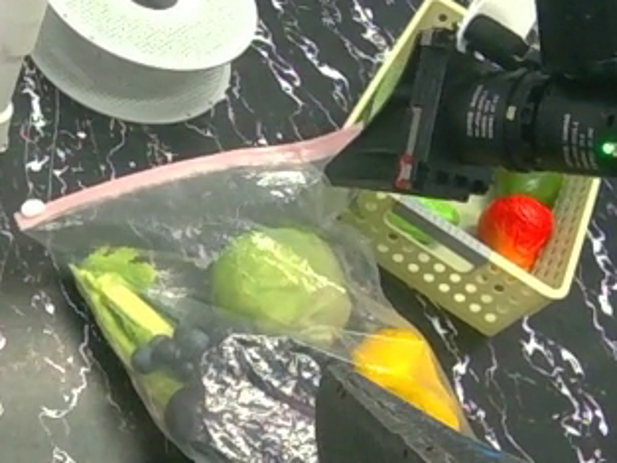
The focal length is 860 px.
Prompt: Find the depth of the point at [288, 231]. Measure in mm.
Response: Roughly 612 mm

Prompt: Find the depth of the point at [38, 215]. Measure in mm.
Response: Roughly 564 mm

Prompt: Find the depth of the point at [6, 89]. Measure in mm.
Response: Roughly 583 mm

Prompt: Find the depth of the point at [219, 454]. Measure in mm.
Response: Roughly 509 mm

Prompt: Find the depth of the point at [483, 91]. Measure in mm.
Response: Roughly 521 mm

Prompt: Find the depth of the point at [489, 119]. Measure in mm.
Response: Roughly 516 mm

